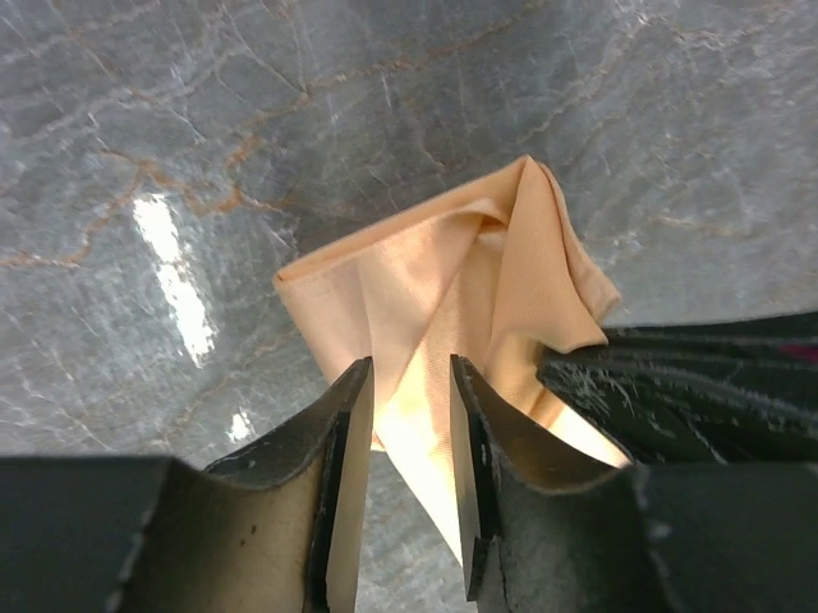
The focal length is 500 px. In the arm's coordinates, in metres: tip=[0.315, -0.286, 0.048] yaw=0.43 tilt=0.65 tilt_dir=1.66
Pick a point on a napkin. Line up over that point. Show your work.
Napkin: at (435, 282)
Where the gripper would land: (399, 353)
Offset right in the picture ≈ 0.011 m
Offset up in the picture ≈ 0.024 m
Picture right, in the arm's axes = (cos(yaw), sin(yaw)) = (cos(0.43), sin(0.43)) = (0.909, 0.417)
Picture up, in the arm's axes = (-sin(yaw), cos(yaw)) = (-0.417, 0.909)
Move = offset right × picture right + offset up × picture up = 0.011 × (0.909, 0.417) + 0.024 × (-0.417, 0.909) = (0.000, 0.026) m
Goal = tip + move = (0.315, -0.286) + (0.000, 0.026) = (0.315, -0.260) m
Length of the move = √(0.000² + 0.026²) = 0.026 m
Lined up already (within 0.02 m)? 0.026 ≥ 0.02, so no
